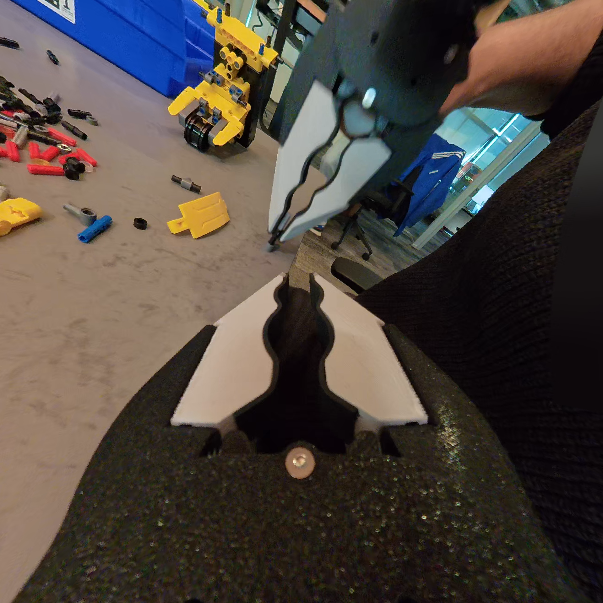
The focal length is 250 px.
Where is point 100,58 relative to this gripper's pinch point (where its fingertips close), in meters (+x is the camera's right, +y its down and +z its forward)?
(-0.256, -0.294, 0.168)

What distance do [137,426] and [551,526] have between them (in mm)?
149

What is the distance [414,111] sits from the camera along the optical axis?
148 millimetres

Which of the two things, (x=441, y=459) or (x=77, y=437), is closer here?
(x=441, y=459)

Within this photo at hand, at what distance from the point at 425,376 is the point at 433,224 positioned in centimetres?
411.9

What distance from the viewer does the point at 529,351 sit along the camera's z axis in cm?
12.7

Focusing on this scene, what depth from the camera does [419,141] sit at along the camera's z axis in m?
0.16

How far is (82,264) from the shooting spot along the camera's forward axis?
12.8cm

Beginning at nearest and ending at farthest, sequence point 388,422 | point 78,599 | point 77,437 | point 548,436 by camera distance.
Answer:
point 78,599, point 388,422, point 77,437, point 548,436

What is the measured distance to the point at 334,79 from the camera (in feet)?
0.50

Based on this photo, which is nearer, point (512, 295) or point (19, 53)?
point (512, 295)

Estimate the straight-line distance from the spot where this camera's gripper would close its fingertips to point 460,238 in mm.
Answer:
162

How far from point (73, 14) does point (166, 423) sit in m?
0.50

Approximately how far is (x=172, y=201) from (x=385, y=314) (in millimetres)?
205

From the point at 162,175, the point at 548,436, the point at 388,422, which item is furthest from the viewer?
the point at 162,175

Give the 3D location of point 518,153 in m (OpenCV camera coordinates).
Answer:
(2.570, -1.756, 2.994)

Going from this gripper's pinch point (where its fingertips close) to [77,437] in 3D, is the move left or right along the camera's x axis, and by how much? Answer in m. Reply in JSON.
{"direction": "left", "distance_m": 0.076}

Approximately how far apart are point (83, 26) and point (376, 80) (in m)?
0.41

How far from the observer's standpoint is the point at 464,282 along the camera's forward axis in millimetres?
184

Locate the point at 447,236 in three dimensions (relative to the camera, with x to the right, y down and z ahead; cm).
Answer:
(277.5, -122.8, 481.2)

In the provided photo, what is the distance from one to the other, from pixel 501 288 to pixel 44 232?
0.25m

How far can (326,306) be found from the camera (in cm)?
10.5

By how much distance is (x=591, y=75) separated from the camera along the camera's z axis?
0.23 meters

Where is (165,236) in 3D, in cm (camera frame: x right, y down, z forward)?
(-9.2, -4.4, 17.2)

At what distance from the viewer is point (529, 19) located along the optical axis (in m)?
0.21

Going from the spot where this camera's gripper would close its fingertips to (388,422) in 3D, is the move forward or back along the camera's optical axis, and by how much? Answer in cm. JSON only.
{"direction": "back", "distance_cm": 8.9}

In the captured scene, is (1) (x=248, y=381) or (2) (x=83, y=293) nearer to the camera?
(1) (x=248, y=381)
